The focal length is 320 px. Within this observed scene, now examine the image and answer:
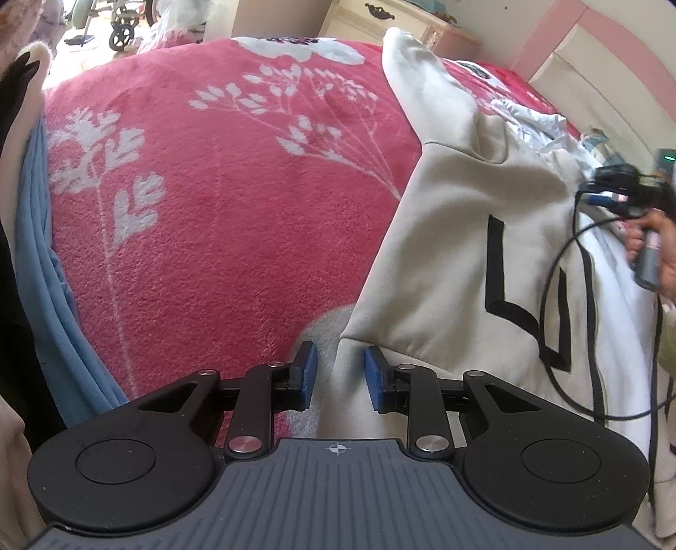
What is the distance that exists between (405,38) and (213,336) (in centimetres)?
52.1

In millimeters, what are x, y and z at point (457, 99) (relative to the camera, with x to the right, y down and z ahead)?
(137, -207, 307)

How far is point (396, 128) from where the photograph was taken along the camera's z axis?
0.895 feet

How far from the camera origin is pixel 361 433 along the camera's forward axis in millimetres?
128

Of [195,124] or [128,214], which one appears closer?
[128,214]

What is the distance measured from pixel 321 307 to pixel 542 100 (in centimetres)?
117.2

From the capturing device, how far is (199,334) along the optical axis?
0.125 meters

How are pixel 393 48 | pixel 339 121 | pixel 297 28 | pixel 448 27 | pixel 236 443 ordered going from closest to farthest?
1. pixel 236 443
2. pixel 339 121
3. pixel 393 48
4. pixel 448 27
5. pixel 297 28

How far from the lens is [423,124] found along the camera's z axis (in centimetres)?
27.5

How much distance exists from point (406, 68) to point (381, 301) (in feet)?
1.121

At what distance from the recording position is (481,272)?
0.681 feet

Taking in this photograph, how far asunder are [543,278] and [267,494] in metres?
0.271

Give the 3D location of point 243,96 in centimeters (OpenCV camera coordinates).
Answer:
(-7.6, -14.5, 21.5)

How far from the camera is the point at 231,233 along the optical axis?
15.3 centimetres

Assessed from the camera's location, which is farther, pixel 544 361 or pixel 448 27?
pixel 448 27

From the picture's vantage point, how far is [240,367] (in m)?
0.127

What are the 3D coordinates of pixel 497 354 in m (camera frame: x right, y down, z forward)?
(0.095, 0.046, 0.170)

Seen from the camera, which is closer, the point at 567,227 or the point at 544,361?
the point at 544,361

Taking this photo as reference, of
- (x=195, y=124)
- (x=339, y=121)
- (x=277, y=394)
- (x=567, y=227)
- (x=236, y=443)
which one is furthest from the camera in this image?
(x=567, y=227)

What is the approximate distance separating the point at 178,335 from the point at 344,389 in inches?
3.03

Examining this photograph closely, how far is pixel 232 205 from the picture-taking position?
161 mm

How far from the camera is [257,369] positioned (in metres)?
0.097

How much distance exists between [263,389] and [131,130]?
190 mm
